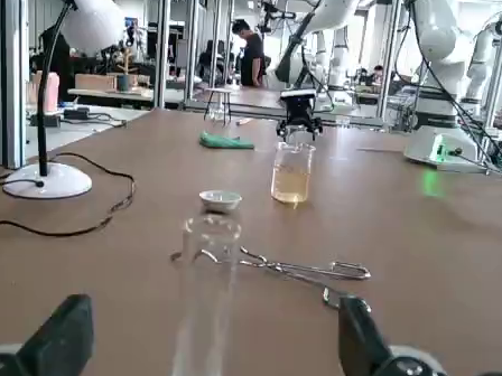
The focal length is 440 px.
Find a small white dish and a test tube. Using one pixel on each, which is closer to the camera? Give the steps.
Small white dish: pixel (215, 200), depth ≈ 67.6 cm
Test tube: pixel (211, 238), depth ≈ 14.7 cm
Comparison: 14.7 < 67.6
Answer: test tube
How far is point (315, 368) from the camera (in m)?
0.346
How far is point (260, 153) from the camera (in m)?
1.202
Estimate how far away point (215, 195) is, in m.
0.716
